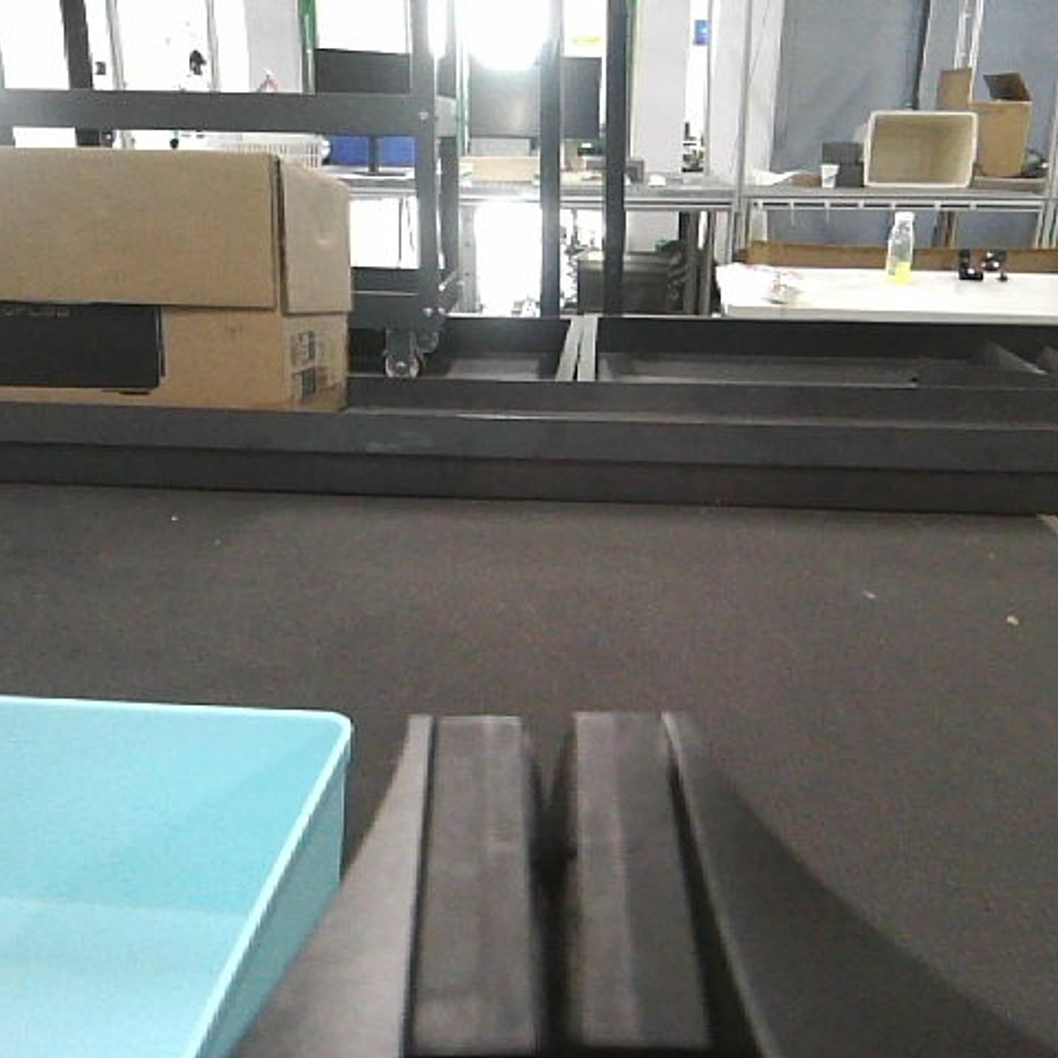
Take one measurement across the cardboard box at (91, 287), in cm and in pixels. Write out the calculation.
Physical size ≈ 22.4 cm
Edge pixels: (89, 401), (95, 150)
Apparent size = √((95 - 89)² + (401 - 150)²) = 251 px
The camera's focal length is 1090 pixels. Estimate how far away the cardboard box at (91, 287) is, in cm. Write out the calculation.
Distance = focal length × physical size / apparent size = 1090 × 22.4 / 251 = 97.3 cm
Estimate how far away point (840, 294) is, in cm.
227.9
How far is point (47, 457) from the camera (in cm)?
100.1
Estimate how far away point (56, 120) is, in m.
1.568
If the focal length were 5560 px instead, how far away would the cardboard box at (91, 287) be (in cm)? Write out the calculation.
Distance = focal length × physical size / apparent size = 5560 × 22.4 / 251 = 496.2 cm
